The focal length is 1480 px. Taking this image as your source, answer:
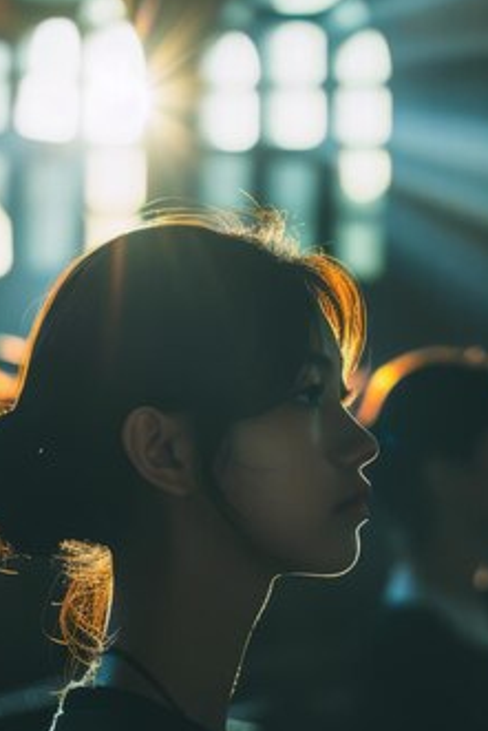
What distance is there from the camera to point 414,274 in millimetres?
13196

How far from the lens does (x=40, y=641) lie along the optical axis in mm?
4272

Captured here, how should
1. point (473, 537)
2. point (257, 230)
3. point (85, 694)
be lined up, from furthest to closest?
point (473, 537) → point (257, 230) → point (85, 694)

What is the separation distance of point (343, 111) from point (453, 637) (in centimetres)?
1153

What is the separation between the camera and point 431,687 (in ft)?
8.78

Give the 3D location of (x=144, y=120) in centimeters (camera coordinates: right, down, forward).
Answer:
(-92, -226, 1400)

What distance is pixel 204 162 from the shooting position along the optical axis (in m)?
13.8

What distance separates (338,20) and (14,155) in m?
3.25

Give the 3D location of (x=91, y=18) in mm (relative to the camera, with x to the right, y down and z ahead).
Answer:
(-1399, -3176, 13970)

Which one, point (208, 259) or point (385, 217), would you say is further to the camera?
point (385, 217)

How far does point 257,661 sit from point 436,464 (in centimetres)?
157

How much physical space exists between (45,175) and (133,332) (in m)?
13.2

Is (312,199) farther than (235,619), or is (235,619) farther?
(312,199)

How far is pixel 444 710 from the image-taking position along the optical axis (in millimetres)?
2670

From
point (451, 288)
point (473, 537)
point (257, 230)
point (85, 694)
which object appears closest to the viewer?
point (85, 694)

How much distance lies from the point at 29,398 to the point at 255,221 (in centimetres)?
28

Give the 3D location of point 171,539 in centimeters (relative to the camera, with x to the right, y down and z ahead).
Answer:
(-5, 12, 105)

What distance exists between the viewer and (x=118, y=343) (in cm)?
103

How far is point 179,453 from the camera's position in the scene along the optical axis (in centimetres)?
103

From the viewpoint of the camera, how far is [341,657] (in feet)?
14.1

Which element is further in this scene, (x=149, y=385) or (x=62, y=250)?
(x=62, y=250)

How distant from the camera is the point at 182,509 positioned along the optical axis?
104cm

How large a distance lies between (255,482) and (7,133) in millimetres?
13450
